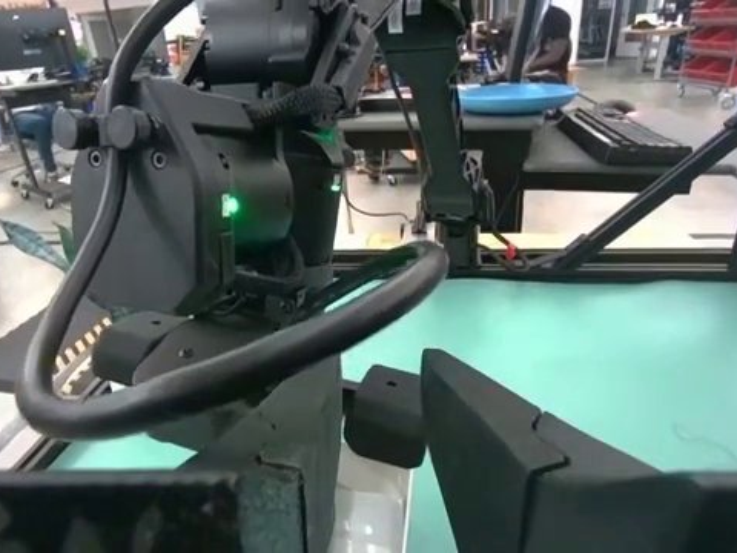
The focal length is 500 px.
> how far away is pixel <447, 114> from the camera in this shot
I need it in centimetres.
50.6 cm
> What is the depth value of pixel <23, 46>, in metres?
3.649 m
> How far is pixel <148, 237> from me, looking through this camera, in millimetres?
163 mm
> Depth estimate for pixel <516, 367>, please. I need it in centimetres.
56.5 cm
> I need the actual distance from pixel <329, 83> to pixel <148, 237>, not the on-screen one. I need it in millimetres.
106 mm
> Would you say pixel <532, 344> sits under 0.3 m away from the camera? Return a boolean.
False
